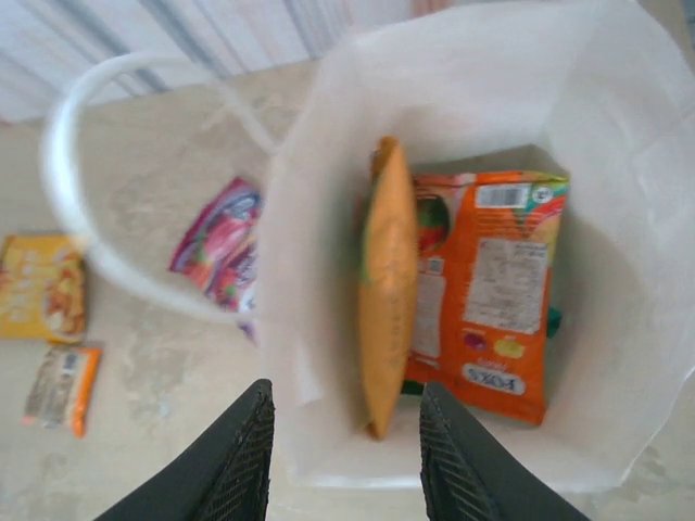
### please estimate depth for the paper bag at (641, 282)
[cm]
Maybe 20.5 cm.

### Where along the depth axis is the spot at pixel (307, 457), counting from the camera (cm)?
Around 18.6 cm.

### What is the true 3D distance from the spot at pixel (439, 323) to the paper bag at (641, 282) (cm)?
Roughly 13.7 cm in a straight line.

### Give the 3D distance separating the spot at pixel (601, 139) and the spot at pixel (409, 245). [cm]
Approximately 11.6 cm.

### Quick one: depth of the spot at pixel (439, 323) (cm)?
Depth: 31.4 cm.

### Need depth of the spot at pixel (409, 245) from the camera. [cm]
The spot at pixel (409, 245) sits about 24.9 cm away.

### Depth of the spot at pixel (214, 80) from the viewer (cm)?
53.9 cm, roughly.

